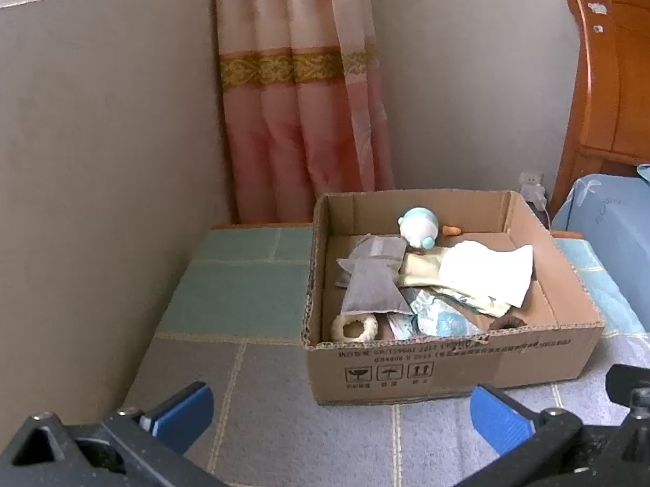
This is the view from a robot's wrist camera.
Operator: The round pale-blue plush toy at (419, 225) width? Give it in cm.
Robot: Approximately 4.9 centimeters.
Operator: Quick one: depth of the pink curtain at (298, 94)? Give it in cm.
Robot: Approximately 67.1 centimeters.
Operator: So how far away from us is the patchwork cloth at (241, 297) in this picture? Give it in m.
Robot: Approximately 0.443 meters.
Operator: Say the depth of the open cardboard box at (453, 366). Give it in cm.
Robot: Approximately 30.2 centimeters.
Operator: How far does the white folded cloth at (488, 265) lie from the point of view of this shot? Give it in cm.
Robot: Approximately 44.3 centimeters.
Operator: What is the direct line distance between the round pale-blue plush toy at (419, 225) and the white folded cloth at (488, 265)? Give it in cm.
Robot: Approximately 9.4 centimeters.
